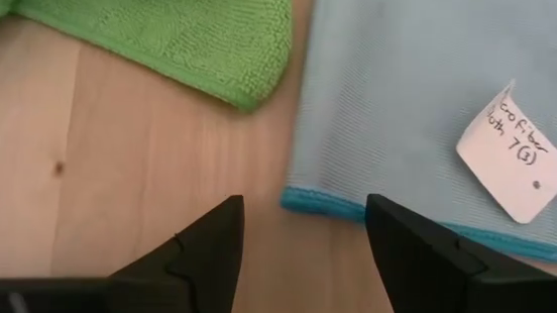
Prompt: How far is the spot at pixel [545, 120] away from the spot at pixel [393, 269], in cm?
Response: 10.8 cm

Prompt: quick q: the spot at pixel [232, 200] under 5 cm from the cam?
Response: No

Prompt: Along the viewing direction, how far away is the spot at pixel [392, 279], in cm?
Response: 8.8 cm

Prompt: Compare the spot at pixel [393, 269] with the spot at pixel [367, 75]: which one is closer to the camera?
Response: The spot at pixel [393, 269]

Prompt: Next, the distance between the spot at pixel [510, 137] and the spot at pixel [367, 75]. Answer in cm.
Response: 6.0 cm

Prompt: Looking at this photo, what's the depth of the spot at pixel [510, 137], in cm?
Response: 12.6 cm

Prompt: So how far away from us is the spot at pixel [545, 120] in this picture, in cm?
Response: 13.9 cm

